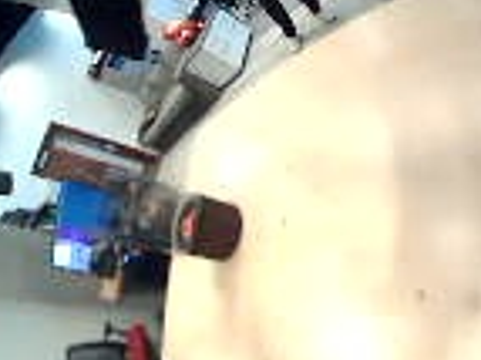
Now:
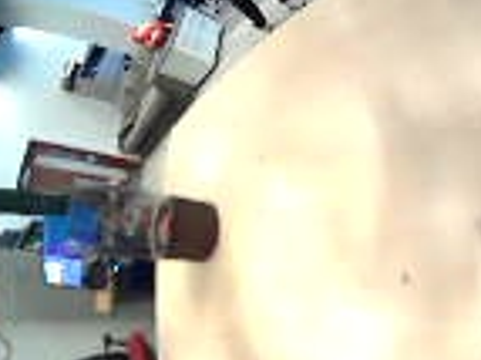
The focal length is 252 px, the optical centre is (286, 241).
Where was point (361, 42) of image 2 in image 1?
[395, 66]
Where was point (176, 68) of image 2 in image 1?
[202, 68]
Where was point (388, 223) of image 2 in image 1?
[407, 242]
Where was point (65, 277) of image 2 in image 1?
[74, 262]
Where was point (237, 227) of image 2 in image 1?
[258, 230]
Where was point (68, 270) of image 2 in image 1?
[78, 255]
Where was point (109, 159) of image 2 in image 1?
[127, 151]
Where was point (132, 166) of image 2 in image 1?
[150, 160]
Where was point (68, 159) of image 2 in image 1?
[87, 146]
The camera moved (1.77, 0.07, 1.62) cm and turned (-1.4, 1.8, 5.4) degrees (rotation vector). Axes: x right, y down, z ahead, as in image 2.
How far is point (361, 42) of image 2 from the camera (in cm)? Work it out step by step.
In image 1: (395, 66)
Lens distortion: too large to triangulate
Depth: about 26.2 cm
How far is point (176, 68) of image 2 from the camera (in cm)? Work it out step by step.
In image 1: (202, 68)
Lens distortion: too large to triangulate
Depth: about 223.9 cm
